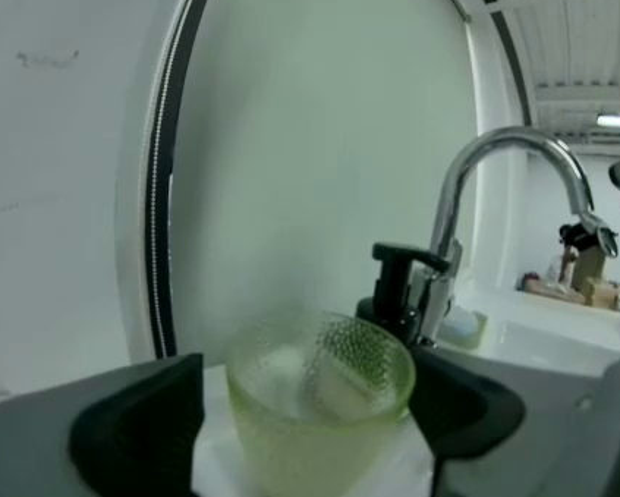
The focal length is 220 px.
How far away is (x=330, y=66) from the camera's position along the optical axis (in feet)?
1.274

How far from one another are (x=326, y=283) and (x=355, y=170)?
27.2cm

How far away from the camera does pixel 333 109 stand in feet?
1.366

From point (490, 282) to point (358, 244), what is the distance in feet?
3.861

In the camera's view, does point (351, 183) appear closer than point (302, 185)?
No

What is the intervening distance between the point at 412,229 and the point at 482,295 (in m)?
0.640

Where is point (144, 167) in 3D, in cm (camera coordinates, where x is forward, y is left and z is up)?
(21.1, 19.3, 9.5)

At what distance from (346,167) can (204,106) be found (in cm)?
31.1

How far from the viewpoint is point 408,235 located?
0.702 m

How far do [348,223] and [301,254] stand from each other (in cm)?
14.3

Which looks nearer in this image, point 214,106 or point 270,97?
point 214,106

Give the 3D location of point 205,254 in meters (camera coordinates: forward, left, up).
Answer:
(0.330, 0.166, -0.010)

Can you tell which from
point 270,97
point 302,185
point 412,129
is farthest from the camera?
point 412,129

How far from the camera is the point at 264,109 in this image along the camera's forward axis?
328mm

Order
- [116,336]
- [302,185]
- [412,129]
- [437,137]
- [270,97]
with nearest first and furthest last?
[116,336]
[270,97]
[302,185]
[412,129]
[437,137]

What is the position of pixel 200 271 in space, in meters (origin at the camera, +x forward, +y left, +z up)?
(0.329, 0.176, -0.038)

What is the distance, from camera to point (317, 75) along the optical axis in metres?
0.374

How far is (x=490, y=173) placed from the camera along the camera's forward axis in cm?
116.1

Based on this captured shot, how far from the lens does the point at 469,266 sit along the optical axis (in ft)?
4.143

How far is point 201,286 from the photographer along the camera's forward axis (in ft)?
1.100

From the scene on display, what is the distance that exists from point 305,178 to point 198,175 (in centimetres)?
19.8

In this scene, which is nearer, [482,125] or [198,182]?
[198,182]

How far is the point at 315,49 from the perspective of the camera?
357 millimetres
